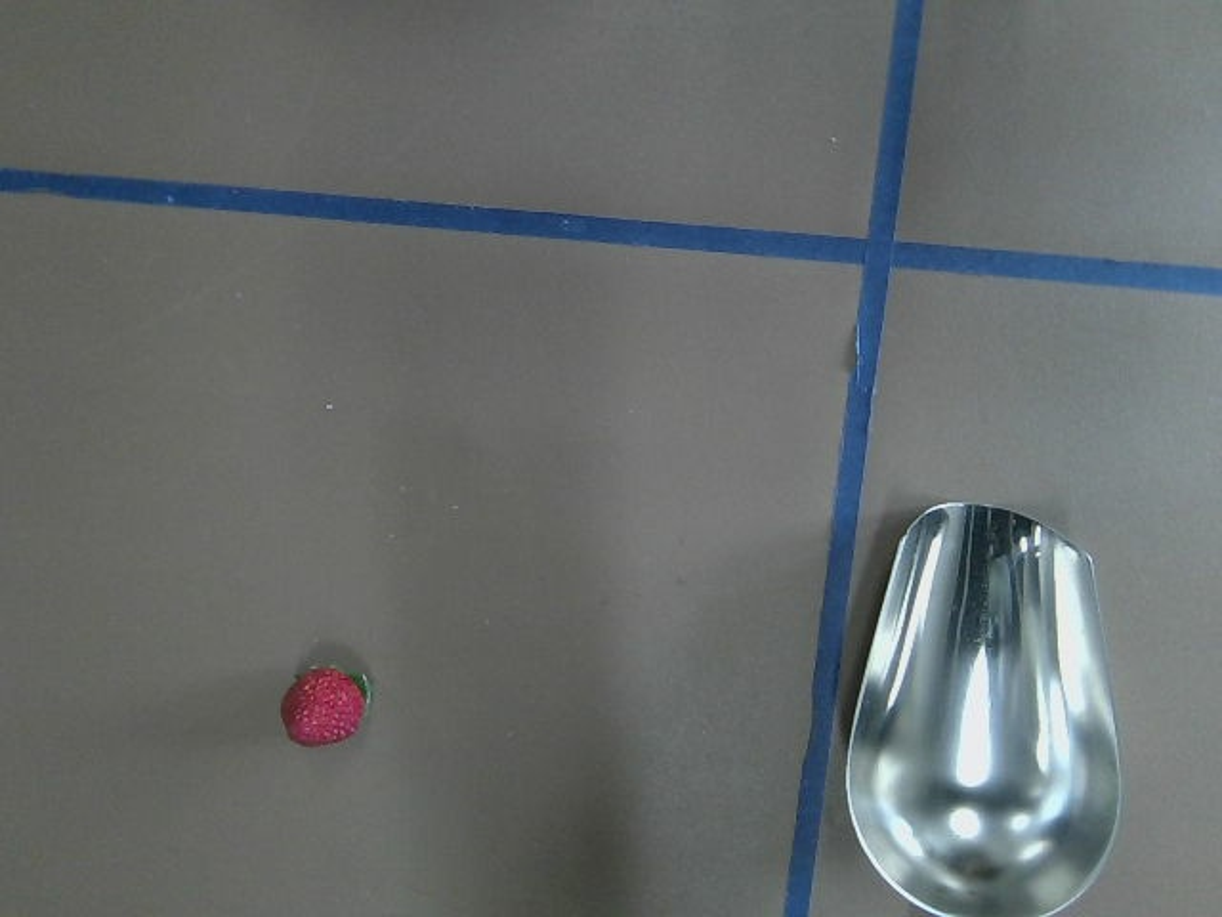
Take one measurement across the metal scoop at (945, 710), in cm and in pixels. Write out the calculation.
Real span ≈ 9.4 cm
Edges: (856, 710), (1112, 710)
Span in pixels = 1112 - 856 = 256 px
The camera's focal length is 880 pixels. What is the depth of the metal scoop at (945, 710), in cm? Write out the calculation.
Depth = focal length · real span / span in pixels = 880 · 9.4 / 256 = 32.3 cm
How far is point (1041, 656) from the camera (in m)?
0.335
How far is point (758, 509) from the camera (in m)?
0.355
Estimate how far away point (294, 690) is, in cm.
35.5
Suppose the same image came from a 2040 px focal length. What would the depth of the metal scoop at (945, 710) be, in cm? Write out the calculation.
Depth = focal length · real span / span in pixels = 2040 · 9.4 / 256 = 74.9 cm
